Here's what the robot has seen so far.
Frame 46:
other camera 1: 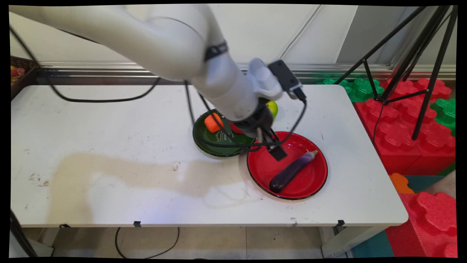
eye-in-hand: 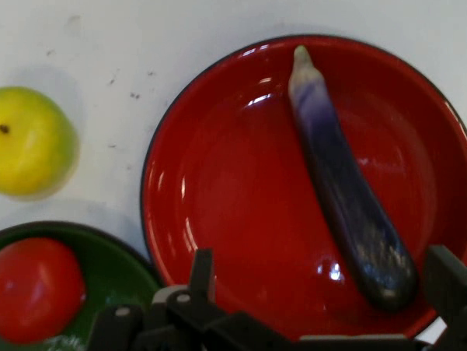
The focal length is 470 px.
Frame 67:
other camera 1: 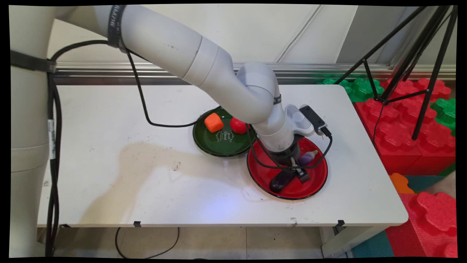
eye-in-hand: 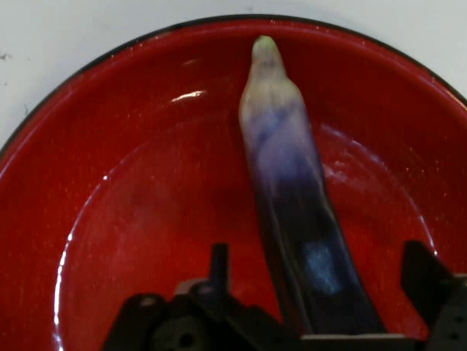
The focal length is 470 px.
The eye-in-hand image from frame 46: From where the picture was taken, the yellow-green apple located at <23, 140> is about 34.1 centimetres away.
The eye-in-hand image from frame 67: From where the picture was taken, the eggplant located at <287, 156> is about 19.3 centimetres away.
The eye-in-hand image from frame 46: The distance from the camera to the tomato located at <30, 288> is 31.8 centimetres.
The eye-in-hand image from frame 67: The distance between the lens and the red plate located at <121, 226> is 22.2 centimetres.
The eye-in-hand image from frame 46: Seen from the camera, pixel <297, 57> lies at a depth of 36.8 centimetres.
